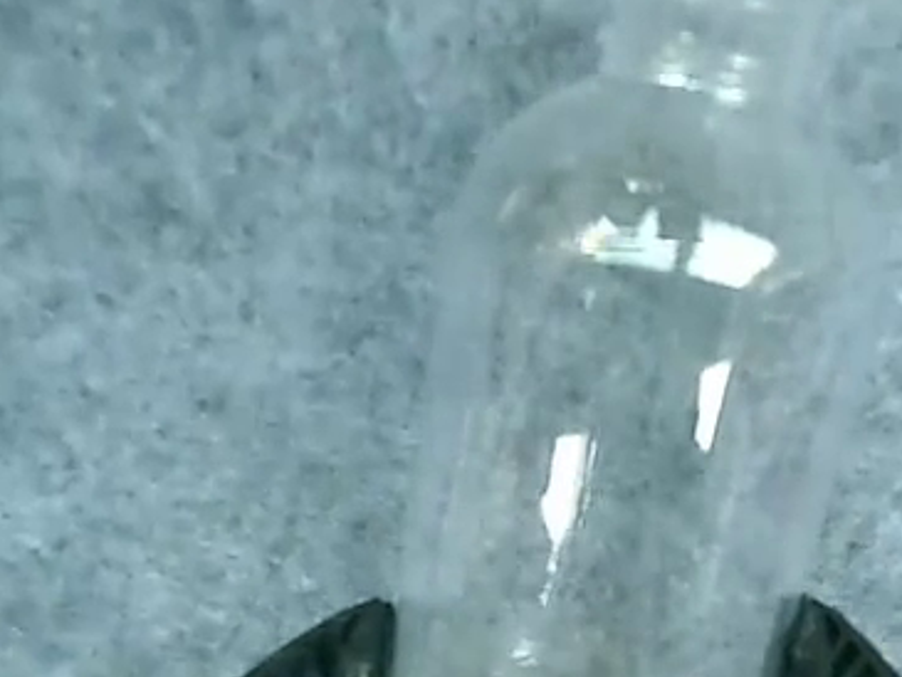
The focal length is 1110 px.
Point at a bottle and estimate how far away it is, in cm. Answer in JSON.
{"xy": [658, 258], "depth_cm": 11.3}
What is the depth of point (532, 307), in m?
0.118
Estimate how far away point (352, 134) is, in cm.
11.7
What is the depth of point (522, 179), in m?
0.118
